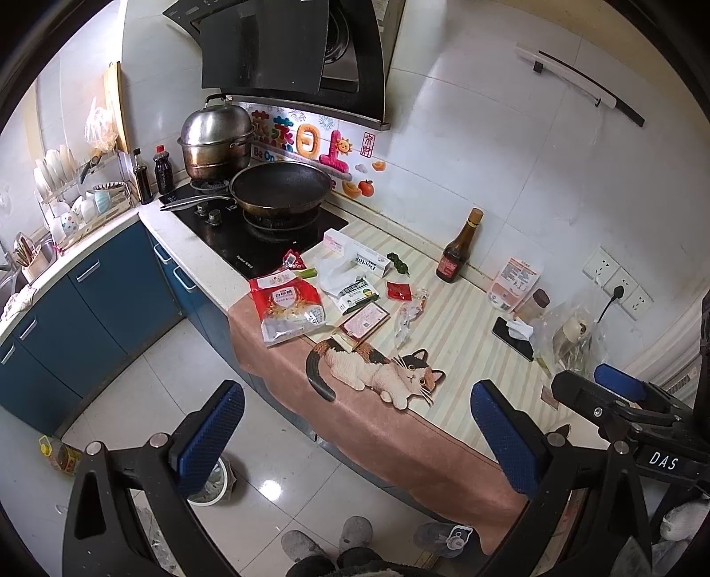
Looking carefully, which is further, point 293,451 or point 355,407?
point 293,451

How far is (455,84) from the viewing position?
0.48 meters

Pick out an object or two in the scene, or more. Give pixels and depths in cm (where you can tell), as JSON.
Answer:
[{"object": "red-and-clear food bag", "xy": [287, 309]}, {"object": "brown bottle", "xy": [457, 251], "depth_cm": 71.9}, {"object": "red sachet", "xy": [398, 291], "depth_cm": 71.2}, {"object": "clear wrapper", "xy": [411, 313]}, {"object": "pink card", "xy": [364, 321], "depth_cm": 63.0}, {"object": "black pan", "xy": [280, 189], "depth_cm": 79.3}]

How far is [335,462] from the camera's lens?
1.07 m

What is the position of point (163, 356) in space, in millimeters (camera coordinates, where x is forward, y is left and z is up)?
(1213, 1070, -305)

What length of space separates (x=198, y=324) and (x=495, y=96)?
4.694ft

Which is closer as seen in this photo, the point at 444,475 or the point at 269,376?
the point at 444,475

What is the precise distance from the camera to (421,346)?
0.62 m

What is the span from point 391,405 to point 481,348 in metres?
0.30

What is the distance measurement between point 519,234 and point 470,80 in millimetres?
433

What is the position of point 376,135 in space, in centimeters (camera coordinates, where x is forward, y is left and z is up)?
(70.7, -6.2, 50.0)

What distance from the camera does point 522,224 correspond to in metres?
0.61

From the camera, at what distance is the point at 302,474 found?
1010 mm

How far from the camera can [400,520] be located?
3.013 feet

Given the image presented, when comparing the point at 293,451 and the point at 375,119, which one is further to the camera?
the point at 293,451

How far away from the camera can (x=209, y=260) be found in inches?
27.06

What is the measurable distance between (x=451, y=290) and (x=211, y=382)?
1.19 m

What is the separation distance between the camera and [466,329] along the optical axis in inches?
26.85
